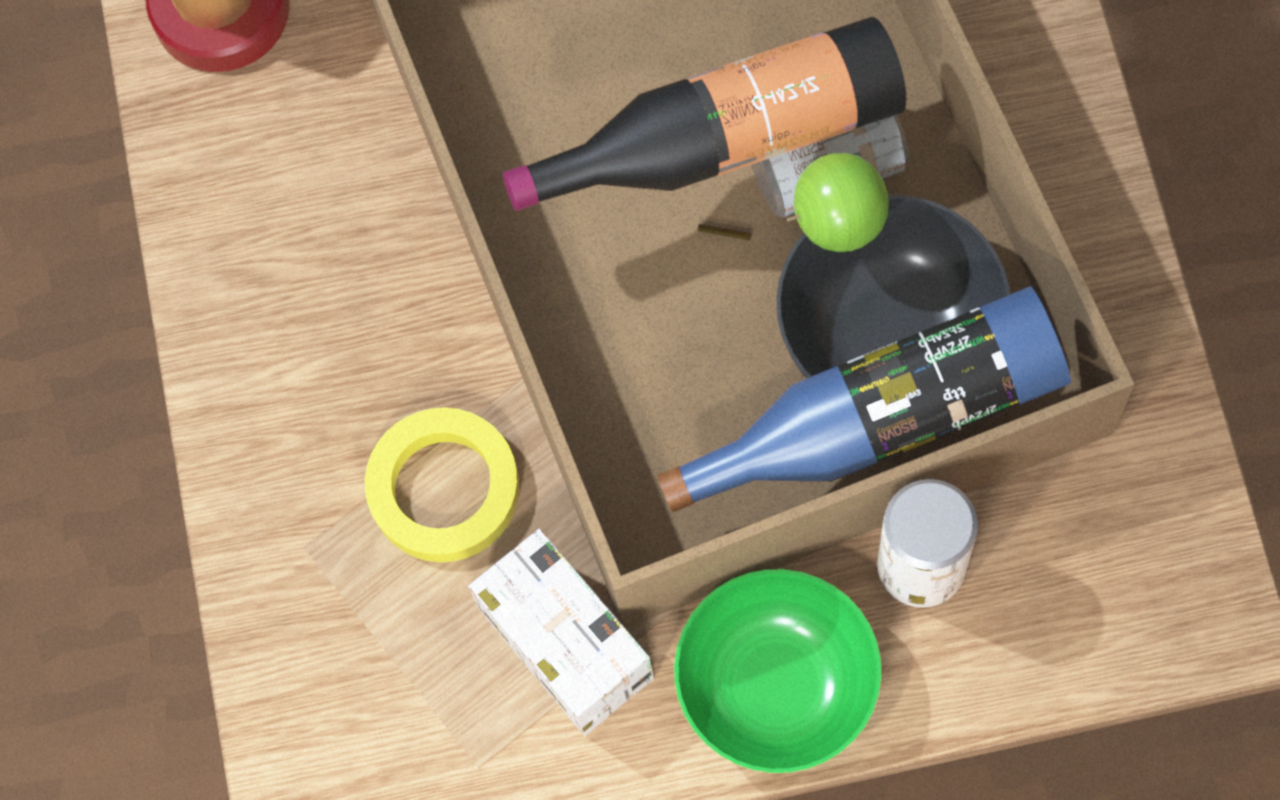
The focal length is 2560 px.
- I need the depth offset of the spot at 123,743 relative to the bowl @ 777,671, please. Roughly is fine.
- Just about 90 centimeters.
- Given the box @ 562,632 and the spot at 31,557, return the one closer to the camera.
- Going with the box @ 562,632.
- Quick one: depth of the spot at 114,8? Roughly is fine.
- Roughly 210 centimeters from the viewpoint.
